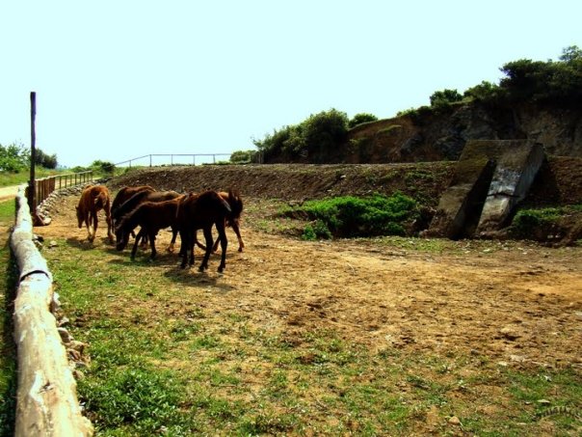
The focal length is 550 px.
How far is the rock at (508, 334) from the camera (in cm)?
718.4
